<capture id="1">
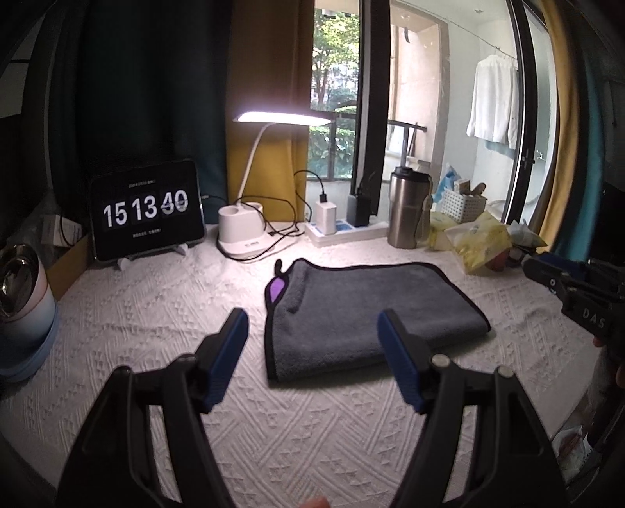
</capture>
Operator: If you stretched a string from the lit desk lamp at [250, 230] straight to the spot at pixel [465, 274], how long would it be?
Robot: Straight line: 44.0 cm.
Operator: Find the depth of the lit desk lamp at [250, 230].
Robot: The depth is 46.9 cm.
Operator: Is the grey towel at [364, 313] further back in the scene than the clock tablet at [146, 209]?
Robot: Nope
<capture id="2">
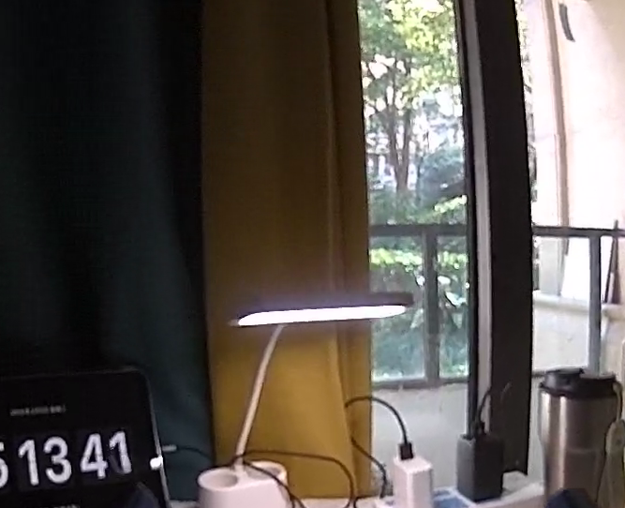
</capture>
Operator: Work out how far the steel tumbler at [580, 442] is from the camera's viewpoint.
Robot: Approximately 48.8 cm.
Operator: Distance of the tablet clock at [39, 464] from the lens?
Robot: Estimated at 50.6 cm.
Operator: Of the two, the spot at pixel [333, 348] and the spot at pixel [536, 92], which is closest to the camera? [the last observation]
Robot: Pretty sure it's the spot at pixel [333, 348].
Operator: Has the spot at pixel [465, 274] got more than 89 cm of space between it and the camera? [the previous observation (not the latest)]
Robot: Nope
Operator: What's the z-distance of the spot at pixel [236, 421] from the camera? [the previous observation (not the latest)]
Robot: Looks like 17.3 cm.
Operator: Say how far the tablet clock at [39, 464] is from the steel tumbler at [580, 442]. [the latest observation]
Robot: Approximately 53.9 cm.
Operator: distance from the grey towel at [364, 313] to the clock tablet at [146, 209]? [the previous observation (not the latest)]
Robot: That's roughly 44.2 cm.
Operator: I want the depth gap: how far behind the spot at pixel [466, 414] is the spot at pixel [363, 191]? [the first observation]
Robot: Approximately 48.8 cm.
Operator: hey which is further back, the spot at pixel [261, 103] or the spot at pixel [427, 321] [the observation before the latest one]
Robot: The spot at pixel [261, 103] sits farther back.
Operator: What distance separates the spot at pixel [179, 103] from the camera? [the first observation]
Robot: I'd say 36.3 cm.
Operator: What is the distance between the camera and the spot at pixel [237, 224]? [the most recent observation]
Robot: About 56.2 cm.
